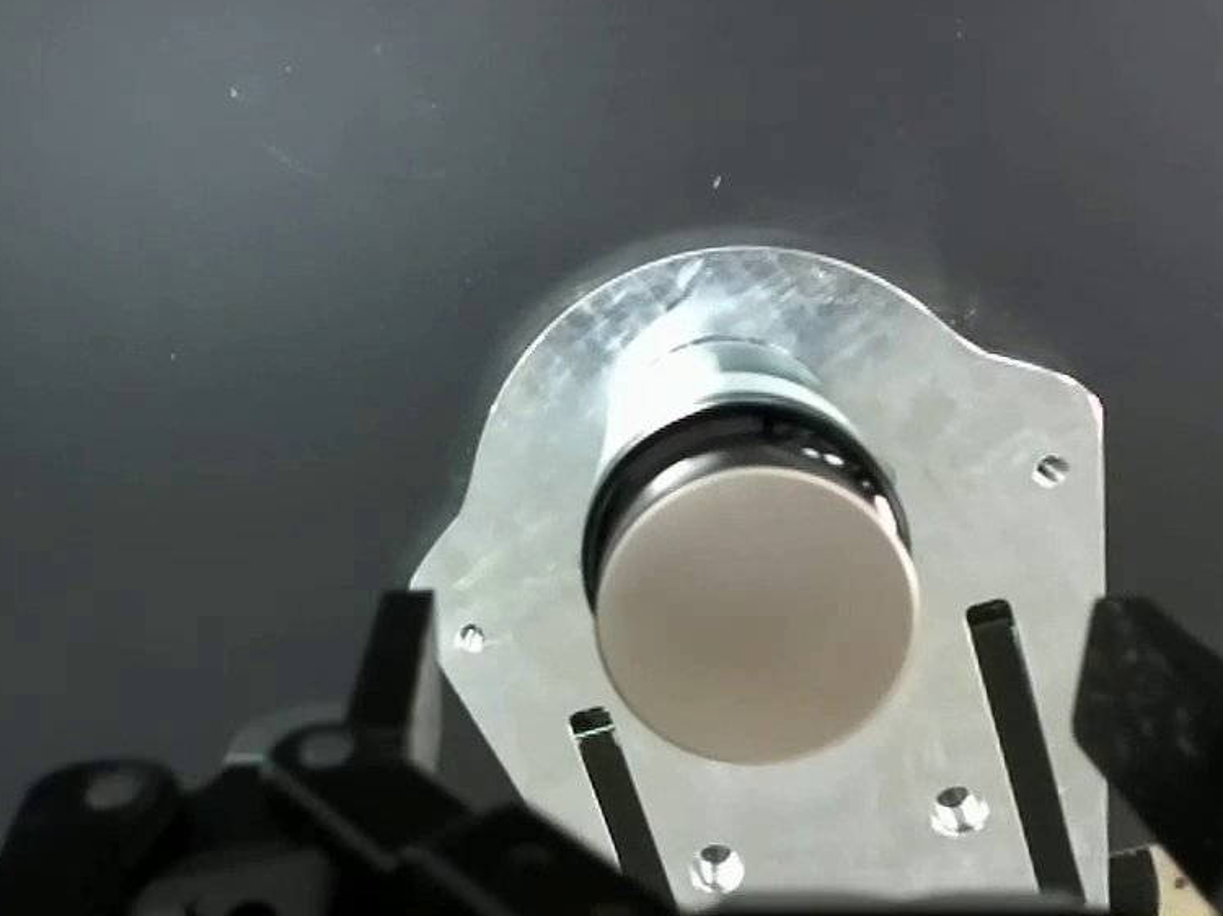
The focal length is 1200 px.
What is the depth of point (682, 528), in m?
0.199
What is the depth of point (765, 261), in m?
0.299
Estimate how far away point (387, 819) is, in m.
0.104
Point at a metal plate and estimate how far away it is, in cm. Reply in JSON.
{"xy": [961, 414], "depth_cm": 30.5}
